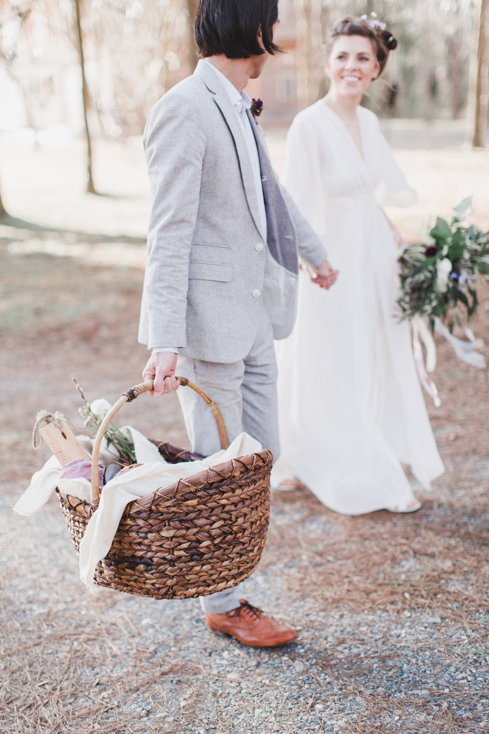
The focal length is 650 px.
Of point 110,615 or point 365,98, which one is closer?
point 110,615

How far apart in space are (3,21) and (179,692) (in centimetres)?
979

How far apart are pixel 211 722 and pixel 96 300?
20.5ft

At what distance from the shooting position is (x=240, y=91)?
88.7 inches

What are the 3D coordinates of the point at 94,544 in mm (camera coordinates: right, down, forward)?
(-421, 498, 1832)

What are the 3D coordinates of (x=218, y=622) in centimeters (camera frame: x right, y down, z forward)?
(-10, 98, 251)

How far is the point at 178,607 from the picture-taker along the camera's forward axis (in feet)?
9.06

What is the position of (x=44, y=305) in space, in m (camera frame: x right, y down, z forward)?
(-2.36, -0.73, 7.71)

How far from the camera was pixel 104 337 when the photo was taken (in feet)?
22.2

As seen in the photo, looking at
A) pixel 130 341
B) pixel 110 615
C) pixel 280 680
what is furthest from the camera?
pixel 130 341

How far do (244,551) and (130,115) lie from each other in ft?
96.5

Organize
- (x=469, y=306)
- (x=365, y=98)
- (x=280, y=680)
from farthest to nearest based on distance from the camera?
(x=365, y=98) > (x=469, y=306) > (x=280, y=680)

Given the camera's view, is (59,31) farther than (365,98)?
Yes

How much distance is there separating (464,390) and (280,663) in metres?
3.23

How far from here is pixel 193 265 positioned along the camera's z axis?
7.04 feet

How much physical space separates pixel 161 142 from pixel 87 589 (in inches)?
76.9

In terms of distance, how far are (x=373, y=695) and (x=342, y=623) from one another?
43cm

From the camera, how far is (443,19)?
2575 centimetres

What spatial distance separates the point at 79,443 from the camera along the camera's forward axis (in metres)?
2.32

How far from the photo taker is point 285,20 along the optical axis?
3369cm

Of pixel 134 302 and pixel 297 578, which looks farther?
pixel 134 302

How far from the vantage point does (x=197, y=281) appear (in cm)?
216

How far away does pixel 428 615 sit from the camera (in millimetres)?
2568
